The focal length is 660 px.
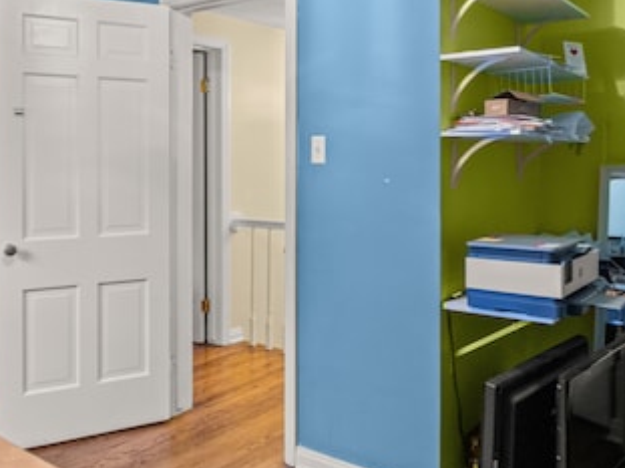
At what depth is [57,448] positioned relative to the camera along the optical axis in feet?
10.2

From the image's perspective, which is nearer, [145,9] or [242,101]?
[145,9]

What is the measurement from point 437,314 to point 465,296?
0.15 metres

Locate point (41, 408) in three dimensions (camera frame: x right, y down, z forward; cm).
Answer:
(-124, 79, 312)

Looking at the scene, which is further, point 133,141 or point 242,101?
point 242,101

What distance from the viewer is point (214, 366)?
171 inches

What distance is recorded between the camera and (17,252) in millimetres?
3024

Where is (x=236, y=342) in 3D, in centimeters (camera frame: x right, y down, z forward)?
(-55, 78, 489)

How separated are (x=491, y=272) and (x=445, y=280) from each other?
18 cm

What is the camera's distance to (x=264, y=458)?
2.98 m

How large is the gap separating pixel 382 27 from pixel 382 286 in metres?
1.01

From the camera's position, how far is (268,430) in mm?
3294

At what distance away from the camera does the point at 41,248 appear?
10.1ft

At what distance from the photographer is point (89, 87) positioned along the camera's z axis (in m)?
3.13

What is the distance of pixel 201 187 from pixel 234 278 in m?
0.70

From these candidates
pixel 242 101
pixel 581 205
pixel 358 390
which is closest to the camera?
pixel 358 390

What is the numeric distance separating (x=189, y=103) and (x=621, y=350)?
7.72ft

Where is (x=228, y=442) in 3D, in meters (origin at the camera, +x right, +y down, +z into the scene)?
(-0.39, 0.97, 3.16)

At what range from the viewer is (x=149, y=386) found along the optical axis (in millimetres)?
3359

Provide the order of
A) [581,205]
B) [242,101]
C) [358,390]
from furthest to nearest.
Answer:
[242,101], [581,205], [358,390]

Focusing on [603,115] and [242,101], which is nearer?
[603,115]

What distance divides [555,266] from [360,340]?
2.74ft

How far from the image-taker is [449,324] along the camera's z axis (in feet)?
8.32
